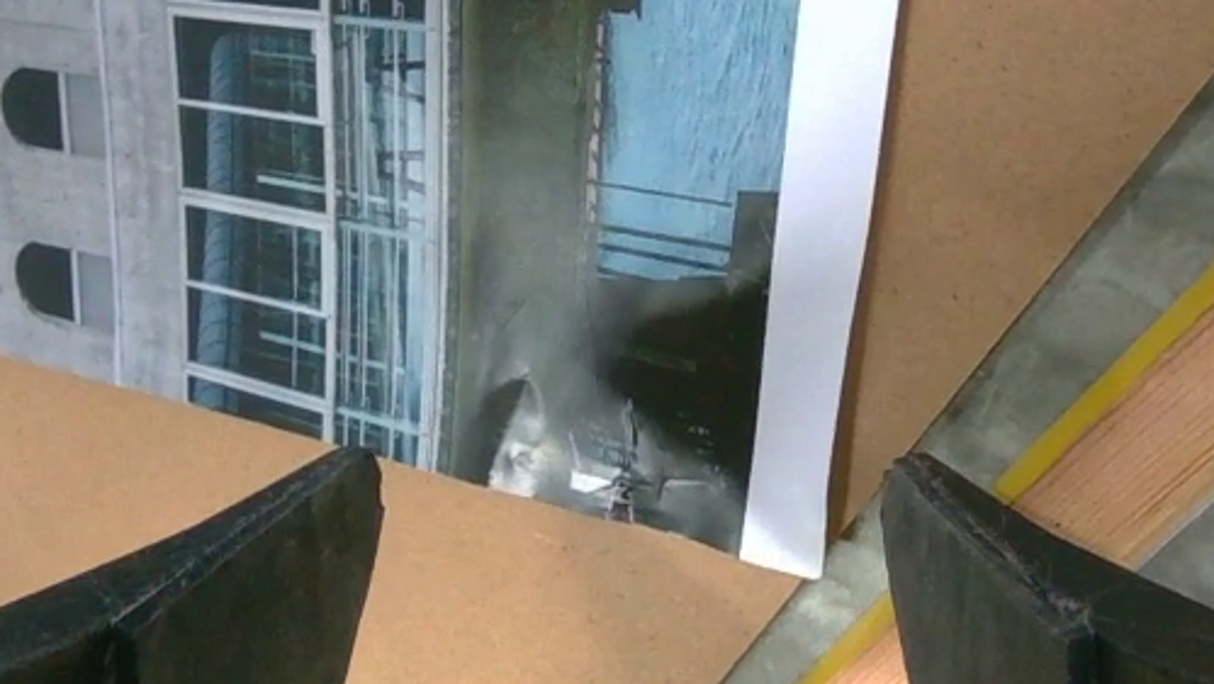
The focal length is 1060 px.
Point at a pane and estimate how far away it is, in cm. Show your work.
Pixel: (246, 157)
Endpoints: (248, 199), (260, 117)
Size in pixels = √((260 − 248)² + (199 − 117)²) = 83 px
Actual size ≈ 1.6 cm
Depth = focal length × actual size / size in pixels = 1060 × 1.6 / 83 = 20.4 cm
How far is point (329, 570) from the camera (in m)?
0.128
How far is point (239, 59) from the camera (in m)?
0.200
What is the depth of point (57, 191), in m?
0.230
